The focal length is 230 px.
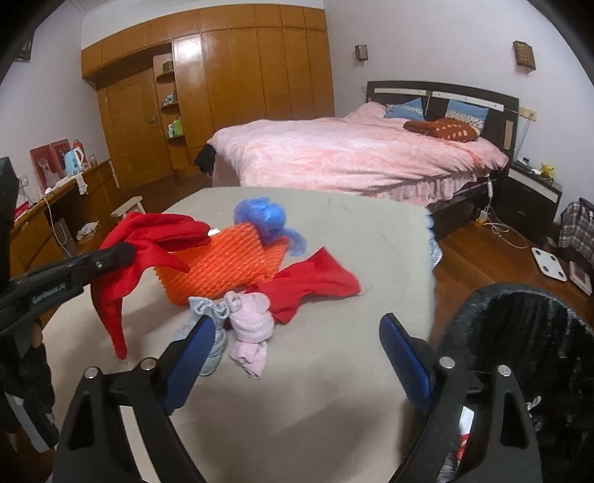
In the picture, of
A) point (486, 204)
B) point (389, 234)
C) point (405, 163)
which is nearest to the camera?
point (389, 234)

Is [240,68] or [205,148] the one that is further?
[240,68]

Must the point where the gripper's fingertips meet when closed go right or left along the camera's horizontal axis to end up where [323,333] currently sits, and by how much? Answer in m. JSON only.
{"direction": "right", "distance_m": 0.024}

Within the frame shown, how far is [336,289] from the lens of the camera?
0.233m

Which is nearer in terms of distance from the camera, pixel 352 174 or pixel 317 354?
pixel 317 354

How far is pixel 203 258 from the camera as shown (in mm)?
233

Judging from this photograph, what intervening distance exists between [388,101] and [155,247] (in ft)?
9.391

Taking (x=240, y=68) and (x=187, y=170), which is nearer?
(x=240, y=68)

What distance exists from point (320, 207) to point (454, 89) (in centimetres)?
221.0

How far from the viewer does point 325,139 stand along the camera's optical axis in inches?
35.10

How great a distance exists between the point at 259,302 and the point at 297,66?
362.1cm

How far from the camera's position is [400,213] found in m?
0.379

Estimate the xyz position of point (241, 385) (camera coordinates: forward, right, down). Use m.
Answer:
(0.168, -0.048, 0.114)

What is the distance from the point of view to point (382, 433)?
122mm

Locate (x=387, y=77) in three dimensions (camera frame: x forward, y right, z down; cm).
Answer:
(197.1, 108.4, -212.0)

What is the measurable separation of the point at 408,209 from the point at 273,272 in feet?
0.955

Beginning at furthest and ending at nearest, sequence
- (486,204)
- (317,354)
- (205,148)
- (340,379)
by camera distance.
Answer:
(205,148), (486,204), (317,354), (340,379)

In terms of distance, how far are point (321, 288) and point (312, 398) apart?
4.26 inches

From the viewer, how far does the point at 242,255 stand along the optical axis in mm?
242

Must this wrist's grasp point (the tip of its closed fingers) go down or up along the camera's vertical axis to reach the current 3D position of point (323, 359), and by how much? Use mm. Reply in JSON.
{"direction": "down", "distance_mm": 56}

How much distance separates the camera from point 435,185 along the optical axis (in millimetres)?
882

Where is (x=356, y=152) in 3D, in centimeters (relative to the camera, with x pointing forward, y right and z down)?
(73.7, 21.2, -35.9)

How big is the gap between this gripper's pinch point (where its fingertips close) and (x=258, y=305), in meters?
0.073

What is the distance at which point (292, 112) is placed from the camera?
2920mm

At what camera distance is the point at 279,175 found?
0.638m

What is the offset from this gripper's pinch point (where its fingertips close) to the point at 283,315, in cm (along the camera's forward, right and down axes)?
(8.5, -1.5, 2.4)

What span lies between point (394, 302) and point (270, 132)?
1304 millimetres
